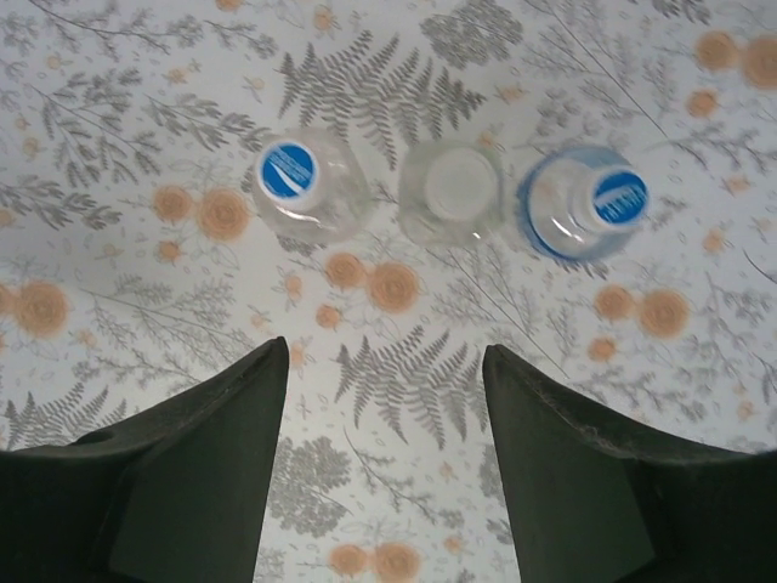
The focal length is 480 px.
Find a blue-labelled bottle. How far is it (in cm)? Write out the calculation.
Pixel: (551, 231)
Edge pixels: (540, 164), (620, 245)
Span in pixels = √((620 − 540)² + (245 − 164)²) = 114 px
Actual span ≈ 6.1 cm
Distance from the camera = focal length × actual span / span in pixels = 480 × 6.1 / 114 = 25.7 cm
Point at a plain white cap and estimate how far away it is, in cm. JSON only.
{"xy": [461, 184], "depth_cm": 21.6}
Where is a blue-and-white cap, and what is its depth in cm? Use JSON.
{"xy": [620, 198], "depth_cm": 21.6}
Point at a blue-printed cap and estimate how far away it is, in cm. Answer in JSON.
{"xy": [289, 171], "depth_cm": 21.5}
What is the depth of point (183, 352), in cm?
39.2
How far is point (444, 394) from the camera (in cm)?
39.0
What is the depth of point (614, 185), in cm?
21.5
